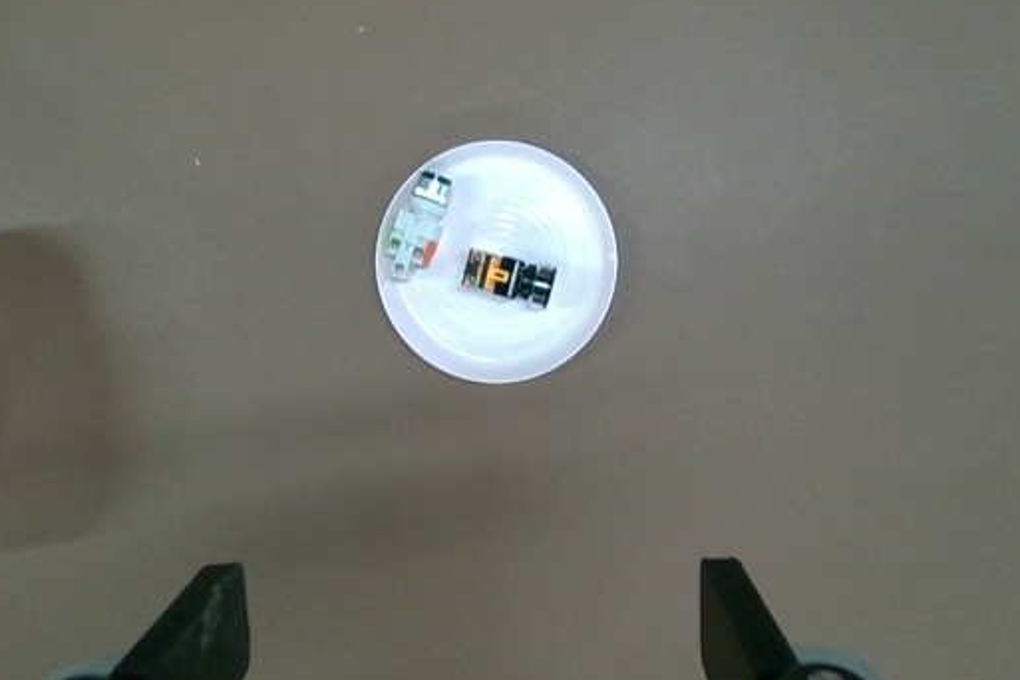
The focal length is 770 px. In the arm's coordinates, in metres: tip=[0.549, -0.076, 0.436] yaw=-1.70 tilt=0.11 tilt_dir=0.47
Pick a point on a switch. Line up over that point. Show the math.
Switch: at (508, 279)
Where the gripper would land: (540, 361)
Error right in the picture ≈ -0.023 m
Error up in the picture ≈ 0.064 m
Picture right, in the arm's axes = (cos(yaw), sin(yaw)) = (cos(-1.70), sin(-1.70)) = (-0.129, -0.992)
Picture up, in the arm's axes = (-sin(yaw), cos(yaw)) = (0.992, -0.129)
Move = error right × picture right + error up × picture up = -0.023 × (-0.129, -0.992) + 0.064 × (0.992, -0.129) = (0.066, 0.015) m
New position = tip + move = (0.549, -0.076) + (0.066, 0.015) = (0.615, -0.061) m
Length of the move = √(0.066² + 0.015²) = 0.068 m
Lined up before moving (within 0.02 m)? 0.068 ≥ 0.02, so no
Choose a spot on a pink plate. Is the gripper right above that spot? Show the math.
Pink plate: at (504, 346)
Where the gripper would land: (540, 361)
Error right in the picture ≈ -0.030 m
Error up in the picture ≈ 0.010 m
Picture right, in the arm's axes = (cos(yaw), sin(yaw)) = (cos(-1.70), sin(-1.70)) = (-0.129, -0.992)
Picture up, in the arm's axes = (-sin(yaw), cos(yaw)) = (0.992, -0.129)
Move = error right × picture right + error up × picture up = -0.030 × (-0.129, -0.992) + 0.010 × (0.992, -0.129) = (0.014, 0.028) m
New position = tip + move = (0.549, -0.076) + (0.014, 0.028) = (0.563, -0.048) m
Length of the move = √(0.014² + 0.028²) = 0.031 m
Lined up (within 0.02 m)? 0.031 ≥ 0.02, so no
